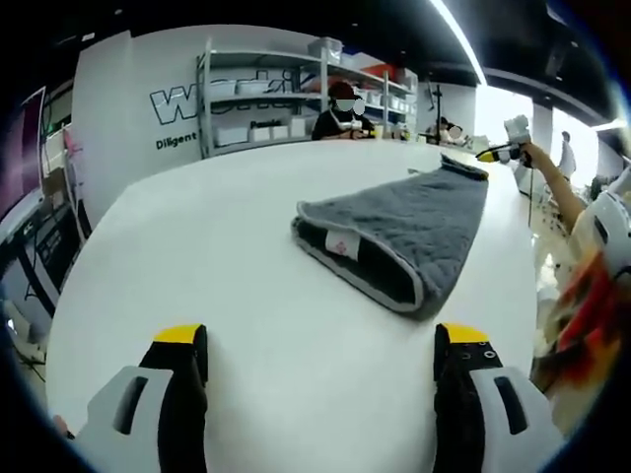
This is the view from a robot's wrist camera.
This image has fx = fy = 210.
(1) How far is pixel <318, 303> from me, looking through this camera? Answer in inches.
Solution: about 5.6 in
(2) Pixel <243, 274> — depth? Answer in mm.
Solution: about 168 mm
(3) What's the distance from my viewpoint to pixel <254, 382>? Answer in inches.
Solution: about 3.5 in
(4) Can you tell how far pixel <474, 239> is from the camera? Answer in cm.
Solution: about 20.7 cm
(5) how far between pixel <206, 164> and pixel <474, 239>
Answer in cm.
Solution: about 87.0 cm
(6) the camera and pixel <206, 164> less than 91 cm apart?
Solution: yes
